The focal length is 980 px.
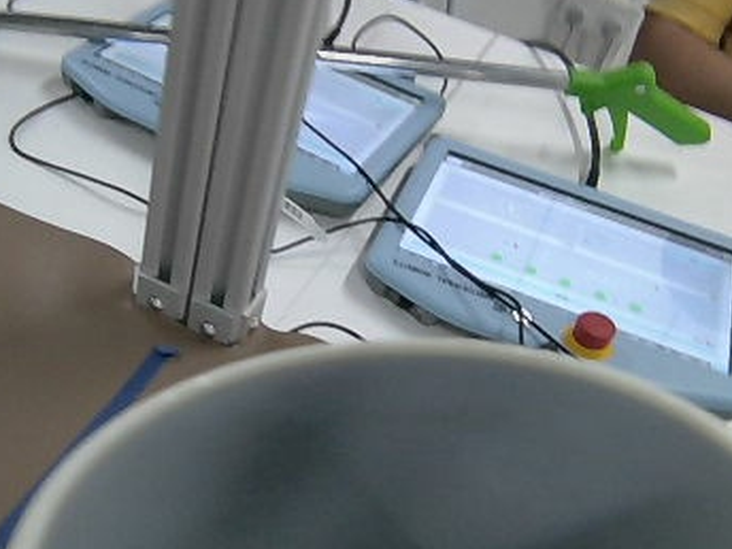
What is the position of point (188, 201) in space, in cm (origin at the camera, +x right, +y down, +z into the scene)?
(-8.8, -3.6, 48.5)

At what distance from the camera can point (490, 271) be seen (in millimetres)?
763

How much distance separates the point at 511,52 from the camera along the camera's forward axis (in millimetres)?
1120

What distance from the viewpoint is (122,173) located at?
801mm

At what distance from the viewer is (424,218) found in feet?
2.613

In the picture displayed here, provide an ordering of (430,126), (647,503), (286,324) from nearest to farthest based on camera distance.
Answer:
1. (647,503)
2. (286,324)
3. (430,126)

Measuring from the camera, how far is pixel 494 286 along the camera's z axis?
2.435 feet

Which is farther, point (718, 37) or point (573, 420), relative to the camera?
point (718, 37)

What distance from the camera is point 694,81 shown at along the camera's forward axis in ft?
3.809

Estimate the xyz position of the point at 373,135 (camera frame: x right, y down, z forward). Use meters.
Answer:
(0.006, -0.122, 0.866)

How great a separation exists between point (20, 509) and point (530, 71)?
0.650m

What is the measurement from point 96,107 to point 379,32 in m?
0.341

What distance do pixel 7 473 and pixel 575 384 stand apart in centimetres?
35.5

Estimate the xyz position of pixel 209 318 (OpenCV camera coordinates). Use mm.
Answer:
(-84, 23, 523)

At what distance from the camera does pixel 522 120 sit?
1.008 metres

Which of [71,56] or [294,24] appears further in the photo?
[71,56]

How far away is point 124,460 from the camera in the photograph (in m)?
0.146

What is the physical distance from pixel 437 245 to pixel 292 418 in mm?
604

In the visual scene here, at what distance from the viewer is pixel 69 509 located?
0.450 feet

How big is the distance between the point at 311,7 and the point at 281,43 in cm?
2.1

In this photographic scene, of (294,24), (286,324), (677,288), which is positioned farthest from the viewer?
(677,288)

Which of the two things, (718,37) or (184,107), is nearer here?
(184,107)
